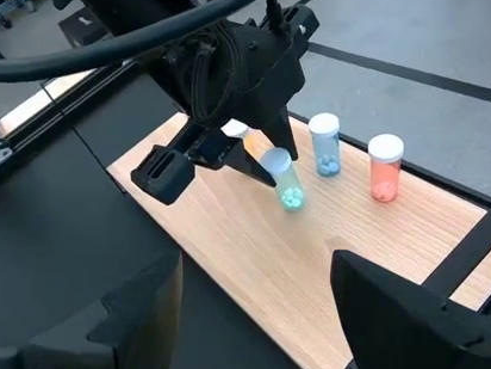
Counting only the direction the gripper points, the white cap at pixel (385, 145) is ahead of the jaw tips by 21.0 cm.
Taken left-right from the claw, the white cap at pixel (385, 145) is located 12.4 cm to the right.
